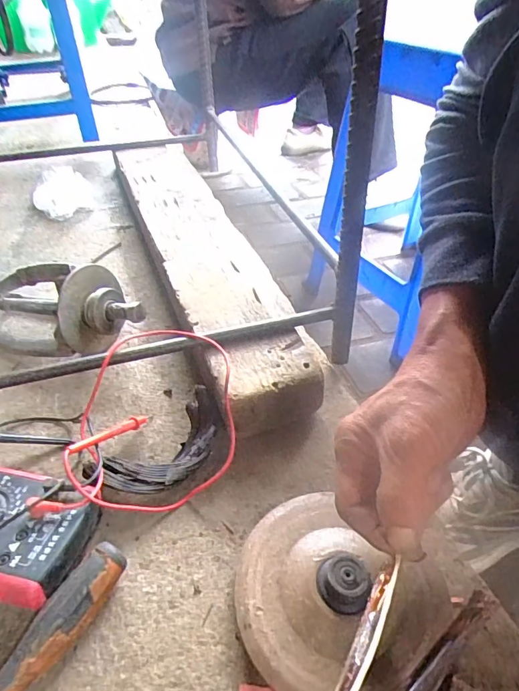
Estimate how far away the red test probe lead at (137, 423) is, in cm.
39.0
